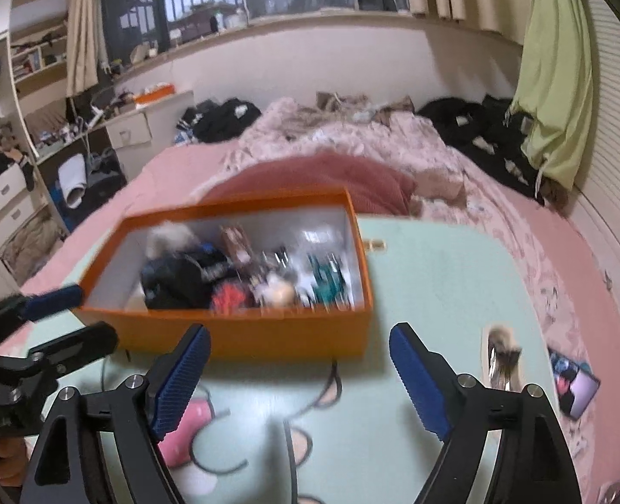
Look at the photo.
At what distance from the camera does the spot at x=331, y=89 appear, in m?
Depth: 1.102 m.
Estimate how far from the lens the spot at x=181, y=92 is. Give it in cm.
It's about 120.6 cm away.
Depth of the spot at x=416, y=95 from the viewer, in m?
I'd say 1.014 m.
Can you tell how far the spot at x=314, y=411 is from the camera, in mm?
Roughly 159 mm.
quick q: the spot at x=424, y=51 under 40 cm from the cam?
no
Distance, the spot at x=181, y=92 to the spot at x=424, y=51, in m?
About 1.298 m, straight-line.
